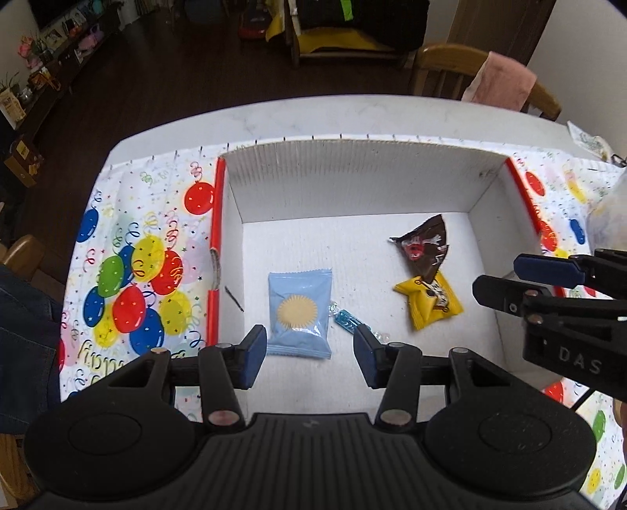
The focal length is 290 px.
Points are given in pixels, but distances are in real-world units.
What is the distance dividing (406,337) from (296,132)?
29.8 cm

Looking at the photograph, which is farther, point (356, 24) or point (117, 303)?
point (356, 24)

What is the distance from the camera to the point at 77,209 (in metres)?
1.19

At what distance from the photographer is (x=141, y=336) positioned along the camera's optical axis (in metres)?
0.26

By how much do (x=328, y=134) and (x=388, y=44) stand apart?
1.64 m

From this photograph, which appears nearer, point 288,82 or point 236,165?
point 236,165

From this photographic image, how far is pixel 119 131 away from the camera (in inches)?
55.74

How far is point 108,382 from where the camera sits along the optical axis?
2.56 inches

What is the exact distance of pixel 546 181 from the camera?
365 millimetres

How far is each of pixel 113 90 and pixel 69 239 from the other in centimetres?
139.0

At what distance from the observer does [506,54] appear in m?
1.55

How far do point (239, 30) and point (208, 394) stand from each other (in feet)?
8.64

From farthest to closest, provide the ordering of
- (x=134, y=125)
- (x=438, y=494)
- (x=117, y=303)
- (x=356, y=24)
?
(x=134, y=125)
(x=356, y=24)
(x=117, y=303)
(x=438, y=494)

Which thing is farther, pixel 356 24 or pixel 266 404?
pixel 356 24

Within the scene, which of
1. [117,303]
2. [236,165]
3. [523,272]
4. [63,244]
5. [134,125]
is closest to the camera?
[523,272]

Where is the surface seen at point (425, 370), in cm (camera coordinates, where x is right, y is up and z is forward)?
(4.0, -3.8, 9.2)

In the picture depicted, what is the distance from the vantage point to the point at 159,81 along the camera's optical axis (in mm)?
1624

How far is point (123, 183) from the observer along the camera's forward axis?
34.1 cm

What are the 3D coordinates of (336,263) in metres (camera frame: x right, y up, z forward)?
(0.027, -0.002, 0.300)

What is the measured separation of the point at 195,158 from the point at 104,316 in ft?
0.77

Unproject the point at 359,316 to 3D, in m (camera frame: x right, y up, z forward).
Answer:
(0.047, -0.053, 0.278)

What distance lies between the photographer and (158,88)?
1.59 m

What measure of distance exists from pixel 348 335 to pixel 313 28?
1767 mm
